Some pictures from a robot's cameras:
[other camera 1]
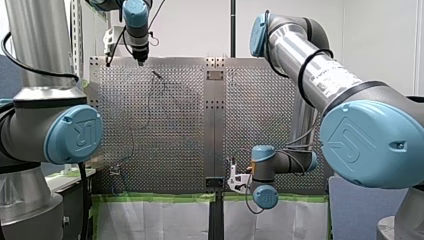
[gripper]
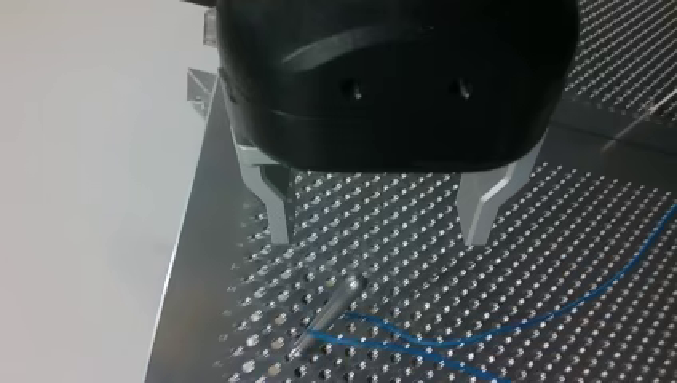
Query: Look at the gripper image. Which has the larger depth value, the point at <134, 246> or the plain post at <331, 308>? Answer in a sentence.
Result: The point at <134, 246> is the more distant one.
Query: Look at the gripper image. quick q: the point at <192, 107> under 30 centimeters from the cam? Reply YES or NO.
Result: NO
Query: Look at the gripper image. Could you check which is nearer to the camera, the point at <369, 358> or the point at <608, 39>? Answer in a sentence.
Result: The point at <369, 358> sits closer.
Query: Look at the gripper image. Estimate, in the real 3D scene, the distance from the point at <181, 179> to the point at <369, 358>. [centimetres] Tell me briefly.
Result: Somewhere around 23.1 centimeters.
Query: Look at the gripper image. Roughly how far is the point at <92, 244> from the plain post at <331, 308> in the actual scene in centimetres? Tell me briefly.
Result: About 21.9 centimeters apart.
